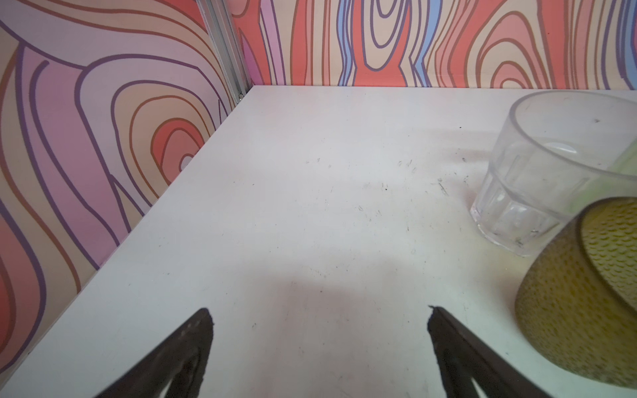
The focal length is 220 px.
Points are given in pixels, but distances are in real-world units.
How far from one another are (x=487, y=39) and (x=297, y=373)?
461 mm

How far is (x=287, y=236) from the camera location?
20.9 centimetres

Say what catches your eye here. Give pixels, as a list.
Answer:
- clear faceted tumbler (537, 192)
- short amber glass (579, 302)

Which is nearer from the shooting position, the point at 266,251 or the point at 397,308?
the point at 397,308

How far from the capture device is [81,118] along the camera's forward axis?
0.232m

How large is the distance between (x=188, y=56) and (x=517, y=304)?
47.7cm

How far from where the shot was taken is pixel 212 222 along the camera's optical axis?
228 millimetres

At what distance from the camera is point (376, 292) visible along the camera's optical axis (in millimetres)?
171

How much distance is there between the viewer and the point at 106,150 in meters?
0.255

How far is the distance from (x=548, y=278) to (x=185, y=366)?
0.174 metres

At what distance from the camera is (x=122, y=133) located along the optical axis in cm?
26.9

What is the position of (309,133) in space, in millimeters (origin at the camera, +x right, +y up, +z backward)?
(-15, 81, -311)

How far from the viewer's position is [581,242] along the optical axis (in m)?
0.100

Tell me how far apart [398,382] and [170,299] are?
17.9 centimetres

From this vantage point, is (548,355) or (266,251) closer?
(548,355)

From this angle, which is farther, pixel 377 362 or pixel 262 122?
pixel 262 122

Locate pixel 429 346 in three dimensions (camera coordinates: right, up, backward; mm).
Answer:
(71, -92, -146)

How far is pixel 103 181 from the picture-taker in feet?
0.839
